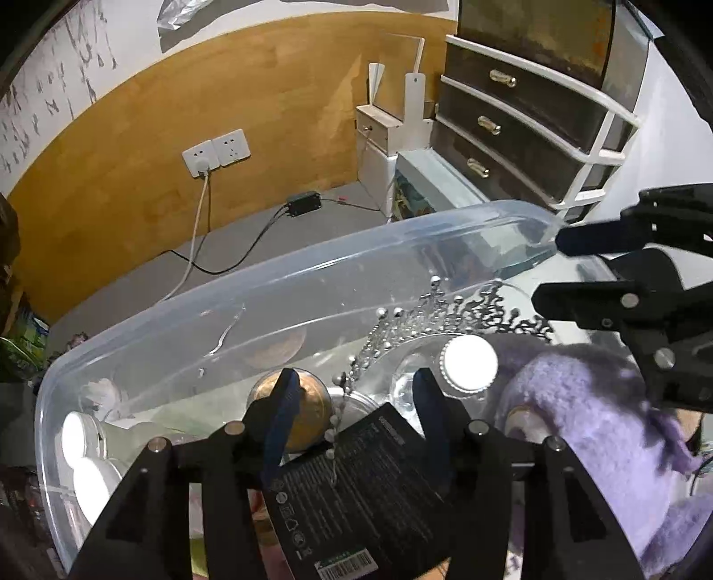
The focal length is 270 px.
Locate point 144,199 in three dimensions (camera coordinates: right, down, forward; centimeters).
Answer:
(-57.8, -29.3, 54.6)

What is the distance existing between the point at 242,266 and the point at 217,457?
0.646m

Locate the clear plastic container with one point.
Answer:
(311,286)

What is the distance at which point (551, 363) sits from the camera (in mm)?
90

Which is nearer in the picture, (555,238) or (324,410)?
(555,238)

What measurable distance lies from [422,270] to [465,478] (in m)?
0.100

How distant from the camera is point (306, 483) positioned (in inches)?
5.09

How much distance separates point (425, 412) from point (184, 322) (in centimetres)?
11.4

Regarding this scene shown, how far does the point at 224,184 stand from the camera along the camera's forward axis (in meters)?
0.635

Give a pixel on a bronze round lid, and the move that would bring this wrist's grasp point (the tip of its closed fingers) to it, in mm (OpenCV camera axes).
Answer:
(307, 411), offset (-28, 28, 24)

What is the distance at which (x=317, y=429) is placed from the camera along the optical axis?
0.493ft

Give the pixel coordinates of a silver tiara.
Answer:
(450, 312)

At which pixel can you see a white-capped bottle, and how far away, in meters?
[468, 362], 0.124 meters

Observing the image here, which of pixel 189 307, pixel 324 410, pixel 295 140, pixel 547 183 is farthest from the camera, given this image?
pixel 295 140

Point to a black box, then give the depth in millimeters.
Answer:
(356, 491), 118 millimeters

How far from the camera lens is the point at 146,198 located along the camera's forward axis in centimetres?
54.9

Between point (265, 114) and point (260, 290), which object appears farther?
point (265, 114)

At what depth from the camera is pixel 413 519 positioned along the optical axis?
0.097m

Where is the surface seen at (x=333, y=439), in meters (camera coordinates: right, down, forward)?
(-0.012, 0.078, 0.147)

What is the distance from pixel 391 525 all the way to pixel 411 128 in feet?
2.098

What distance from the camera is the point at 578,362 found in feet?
0.261

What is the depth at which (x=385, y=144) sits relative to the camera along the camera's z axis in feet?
1.734

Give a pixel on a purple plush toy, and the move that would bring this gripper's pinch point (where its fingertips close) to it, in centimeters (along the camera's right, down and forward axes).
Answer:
[579,402], offset (7.8, -0.2, -6.4)
